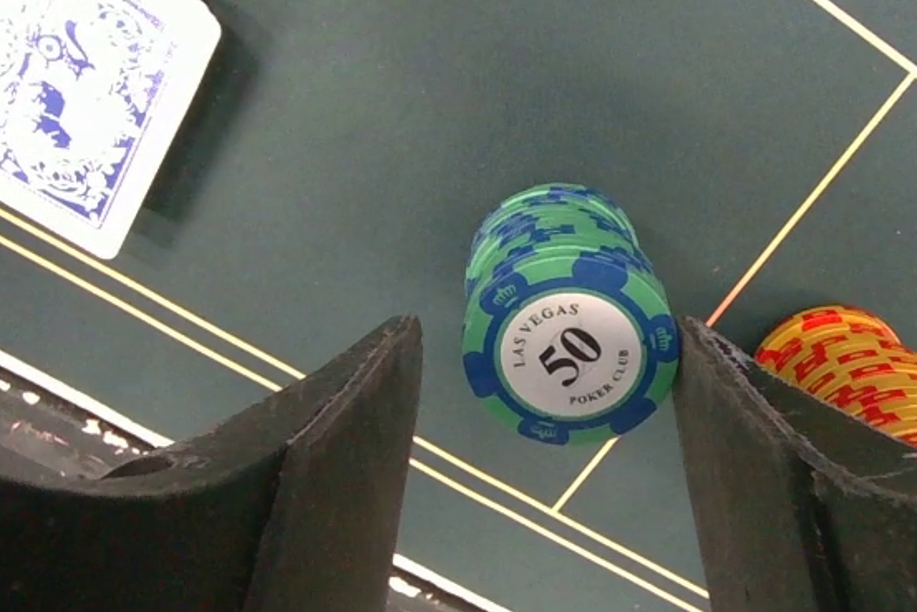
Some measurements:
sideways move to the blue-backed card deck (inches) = 4 to the left
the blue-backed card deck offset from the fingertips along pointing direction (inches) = 2
